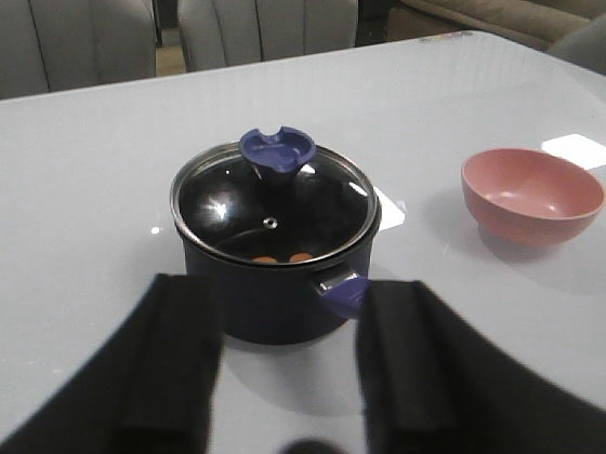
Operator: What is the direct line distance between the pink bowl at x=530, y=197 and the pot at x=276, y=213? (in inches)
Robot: I'd say 12.5 in.
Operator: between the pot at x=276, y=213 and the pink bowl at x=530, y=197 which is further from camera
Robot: The pink bowl is deeper.
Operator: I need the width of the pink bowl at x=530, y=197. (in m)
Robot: Something like 0.129 m.
